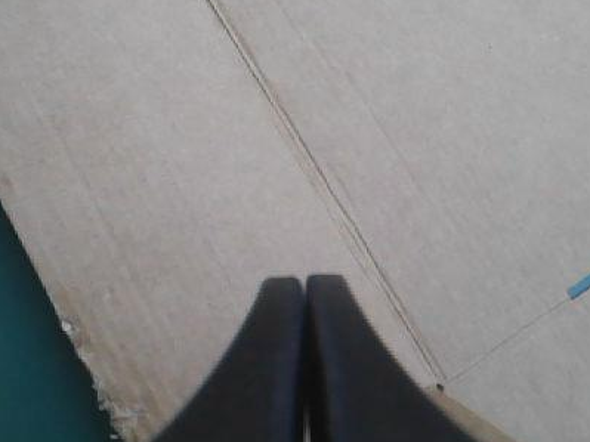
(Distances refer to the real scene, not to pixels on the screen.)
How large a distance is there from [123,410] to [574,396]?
14.8cm

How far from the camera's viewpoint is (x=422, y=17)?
0.27 metres

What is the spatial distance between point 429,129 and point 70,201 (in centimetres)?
12.8

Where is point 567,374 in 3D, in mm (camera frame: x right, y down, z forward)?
(92, 51, 256)

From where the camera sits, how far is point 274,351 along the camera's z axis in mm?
94

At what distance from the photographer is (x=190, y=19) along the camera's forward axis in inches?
10.27

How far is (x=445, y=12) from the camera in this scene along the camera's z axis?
0.902 feet

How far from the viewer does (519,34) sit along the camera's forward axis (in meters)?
0.28

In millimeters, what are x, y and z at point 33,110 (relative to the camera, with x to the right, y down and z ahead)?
(-89, -38, 248)

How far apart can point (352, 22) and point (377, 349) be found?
19.8 cm

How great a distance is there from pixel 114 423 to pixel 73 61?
0.12m

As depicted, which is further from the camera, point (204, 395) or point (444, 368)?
point (444, 368)

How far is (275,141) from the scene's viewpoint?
10.12 inches

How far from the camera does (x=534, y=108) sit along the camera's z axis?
27.2 centimetres

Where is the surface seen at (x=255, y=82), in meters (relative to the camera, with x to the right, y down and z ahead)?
(-0.014, -0.050, 0.260)

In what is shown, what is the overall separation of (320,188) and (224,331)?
0.06m

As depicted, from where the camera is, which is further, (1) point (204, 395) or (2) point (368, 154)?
(2) point (368, 154)

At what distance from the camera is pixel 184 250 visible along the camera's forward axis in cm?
24.6

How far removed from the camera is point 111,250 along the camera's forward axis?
243mm

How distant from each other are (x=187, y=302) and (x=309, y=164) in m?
0.06

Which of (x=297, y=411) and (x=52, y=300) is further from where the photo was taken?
(x=52, y=300)
